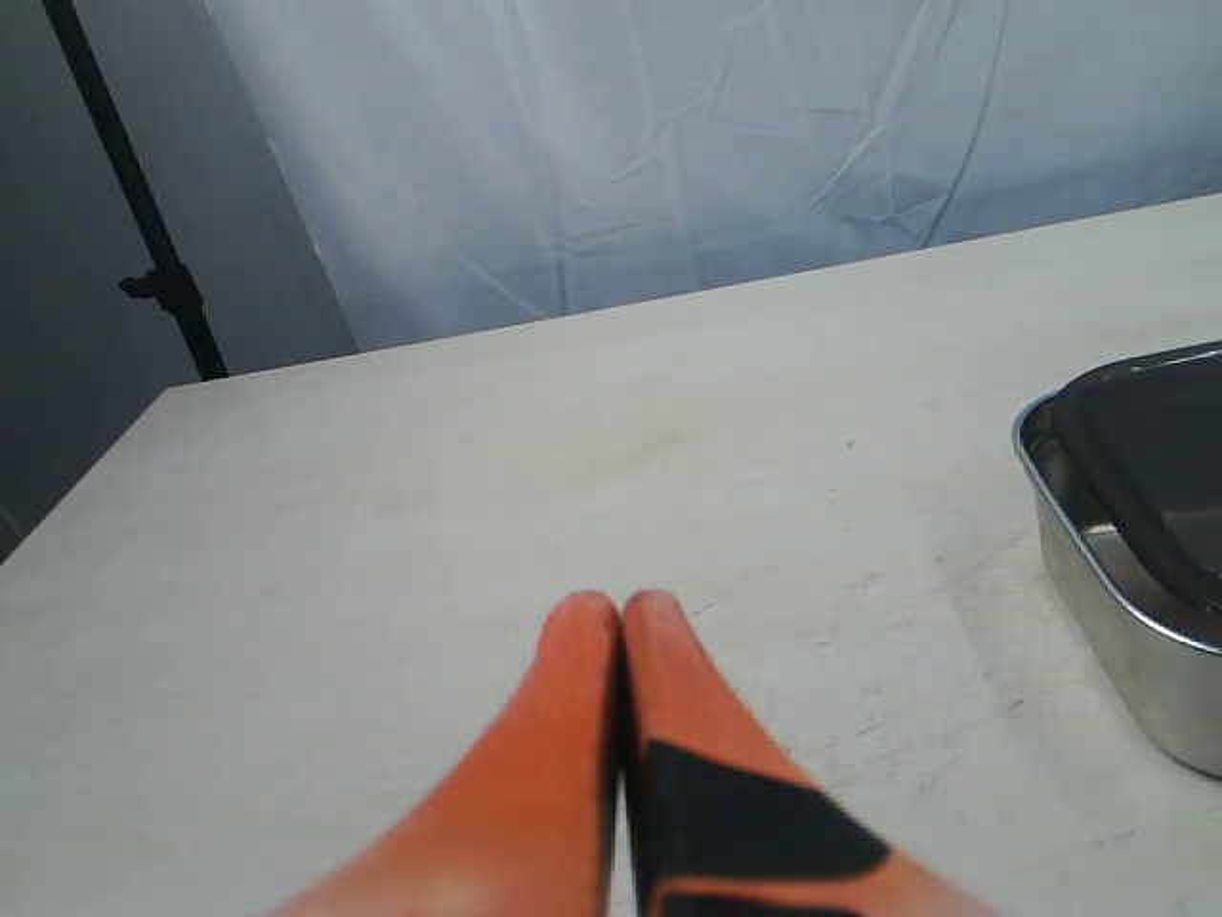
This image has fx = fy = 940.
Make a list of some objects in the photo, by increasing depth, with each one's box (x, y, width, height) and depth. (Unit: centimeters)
silver metal container: [1012, 395, 210, 381]; 27.5 cm
black plastic lid: [1054, 342, 168, 271]; 38.0 cm
white plastic sheet: [204, 0, 1018, 348]; 73.6 cm
black metal pole: [42, 0, 185, 380]; 76.4 cm

